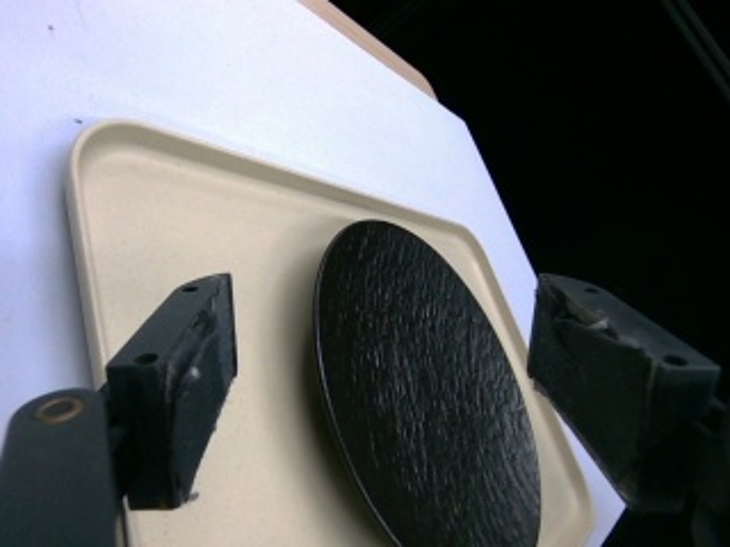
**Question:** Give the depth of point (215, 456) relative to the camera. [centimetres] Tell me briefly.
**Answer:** About 18 cm.

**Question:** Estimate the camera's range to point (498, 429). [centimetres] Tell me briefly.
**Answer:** It's roughly 33 cm from the lens.

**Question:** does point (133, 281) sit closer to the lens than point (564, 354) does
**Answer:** No.

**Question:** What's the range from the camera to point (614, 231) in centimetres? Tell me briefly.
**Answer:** Approximately 128 cm.

